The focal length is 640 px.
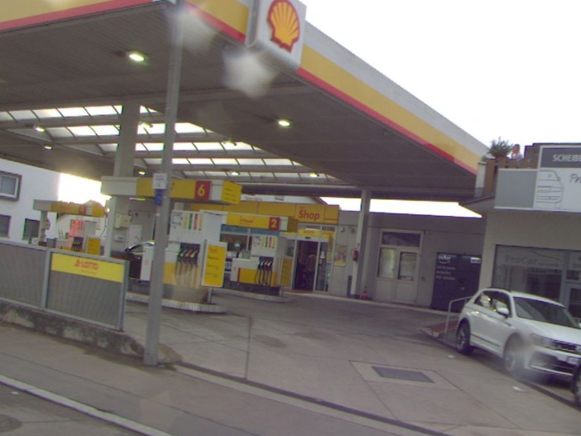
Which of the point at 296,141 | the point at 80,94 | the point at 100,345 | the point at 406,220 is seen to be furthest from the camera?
the point at 406,220

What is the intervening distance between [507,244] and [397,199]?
36.3ft

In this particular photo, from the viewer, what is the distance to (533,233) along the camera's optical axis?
16457 mm

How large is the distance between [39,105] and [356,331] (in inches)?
437

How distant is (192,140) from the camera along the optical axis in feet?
74.2

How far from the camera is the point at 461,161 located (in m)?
18.7

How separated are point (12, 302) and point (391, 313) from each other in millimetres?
13790

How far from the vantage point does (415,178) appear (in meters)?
22.6

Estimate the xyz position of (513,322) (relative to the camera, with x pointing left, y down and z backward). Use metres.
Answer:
(-4.51, 2.02, -12.35)

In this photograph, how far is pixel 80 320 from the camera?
10.3m

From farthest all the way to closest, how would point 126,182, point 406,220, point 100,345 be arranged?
point 406,220, point 126,182, point 100,345

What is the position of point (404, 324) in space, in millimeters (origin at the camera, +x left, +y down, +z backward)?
(-3629, 3207, -19747)

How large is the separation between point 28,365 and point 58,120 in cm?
1668

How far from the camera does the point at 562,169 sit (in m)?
14.3

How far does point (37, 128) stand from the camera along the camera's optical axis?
2413cm

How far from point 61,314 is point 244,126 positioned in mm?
9297

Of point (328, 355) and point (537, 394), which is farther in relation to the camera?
point (328, 355)

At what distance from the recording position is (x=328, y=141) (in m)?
18.9

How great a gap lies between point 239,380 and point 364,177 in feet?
53.5

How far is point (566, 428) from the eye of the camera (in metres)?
7.69

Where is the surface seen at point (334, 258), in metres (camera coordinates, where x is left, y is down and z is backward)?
(-1.95, 1.70, -27.71)

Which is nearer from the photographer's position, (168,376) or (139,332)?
(168,376)

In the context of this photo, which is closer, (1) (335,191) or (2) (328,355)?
(2) (328,355)
